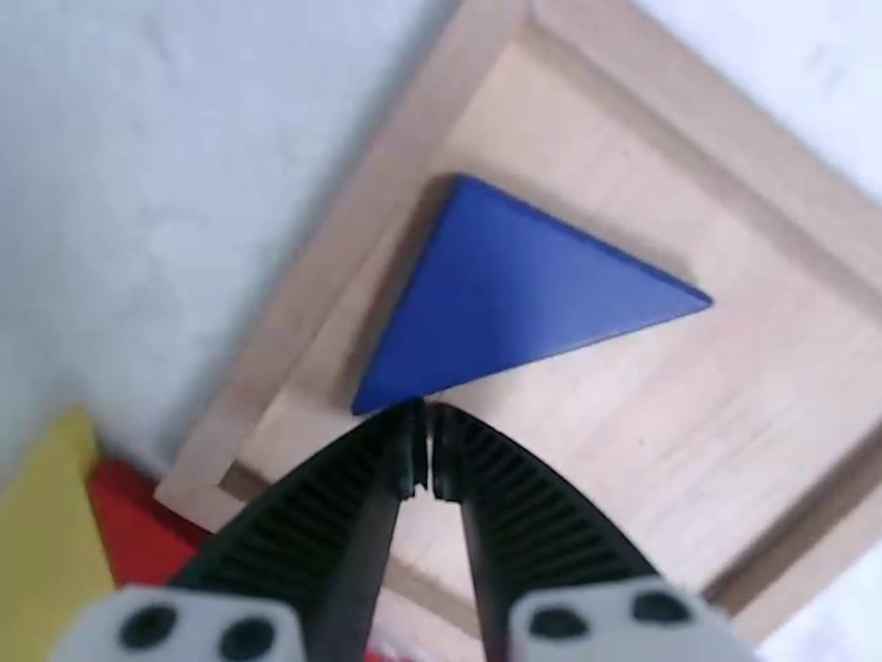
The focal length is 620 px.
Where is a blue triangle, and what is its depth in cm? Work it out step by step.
Pixel: (513, 288)
Opposite edges: (477, 179), (533, 361)
Span in the image = √((533 − 477)² + (361 − 179)²) = 190 px
Actual span ≈ 3.5 cm
Distance = focal length × actual span ÷ span in the image = 620 × 3.5 ÷ 190 = 11.4 cm
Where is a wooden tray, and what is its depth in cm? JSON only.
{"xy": [718, 428], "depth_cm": 12.6}
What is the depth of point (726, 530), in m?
0.135
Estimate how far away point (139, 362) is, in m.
0.118
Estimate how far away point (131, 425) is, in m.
0.124
